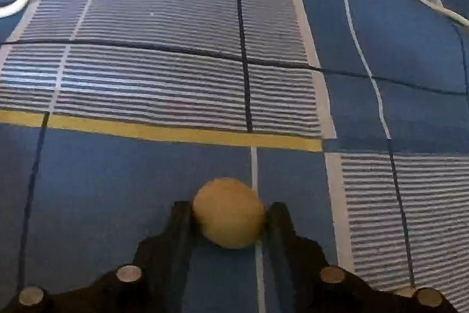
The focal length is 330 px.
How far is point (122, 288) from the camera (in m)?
0.068
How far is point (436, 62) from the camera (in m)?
0.202
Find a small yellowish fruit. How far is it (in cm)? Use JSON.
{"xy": [228, 211], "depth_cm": 11.1}
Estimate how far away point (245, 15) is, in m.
0.192
